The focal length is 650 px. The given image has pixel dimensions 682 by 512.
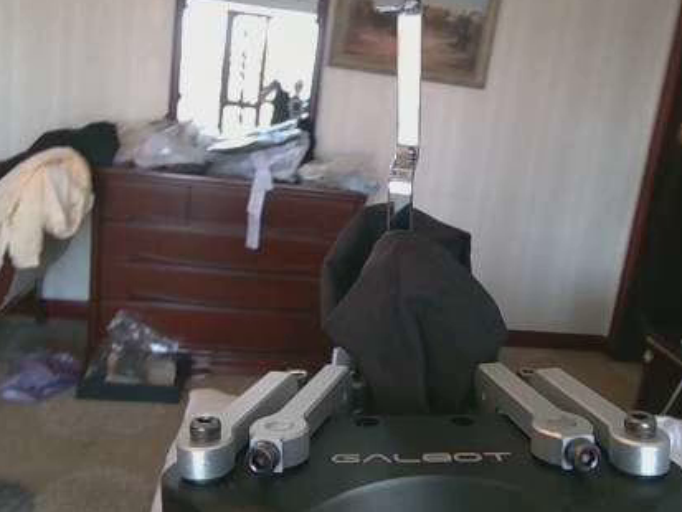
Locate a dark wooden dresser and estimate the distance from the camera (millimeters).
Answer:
(223, 268), 2915 millimeters

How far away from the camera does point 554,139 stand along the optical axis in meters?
3.40

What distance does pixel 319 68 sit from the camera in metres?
3.14

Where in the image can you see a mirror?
[246, 52]

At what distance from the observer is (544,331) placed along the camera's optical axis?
3.72 meters

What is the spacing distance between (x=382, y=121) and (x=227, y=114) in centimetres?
77.8

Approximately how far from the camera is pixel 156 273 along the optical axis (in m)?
2.89

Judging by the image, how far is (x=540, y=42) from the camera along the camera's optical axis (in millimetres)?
3246

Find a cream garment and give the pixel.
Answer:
(35, 207)

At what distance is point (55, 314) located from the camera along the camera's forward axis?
3.40m

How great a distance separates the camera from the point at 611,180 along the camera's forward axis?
3500 mm

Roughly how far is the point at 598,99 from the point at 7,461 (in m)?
3.12

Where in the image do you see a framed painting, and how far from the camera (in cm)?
[443,12], 314.8 cm

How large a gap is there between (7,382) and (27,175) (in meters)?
0.83

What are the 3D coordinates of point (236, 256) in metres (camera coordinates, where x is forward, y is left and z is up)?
(2.906, 0.457, 0.000)

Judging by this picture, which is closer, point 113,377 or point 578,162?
point 113,377

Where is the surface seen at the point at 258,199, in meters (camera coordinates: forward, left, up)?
(2.792, 0.350, 0.247)

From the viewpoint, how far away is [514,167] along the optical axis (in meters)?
3.43

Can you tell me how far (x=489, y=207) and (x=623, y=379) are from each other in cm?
115.4
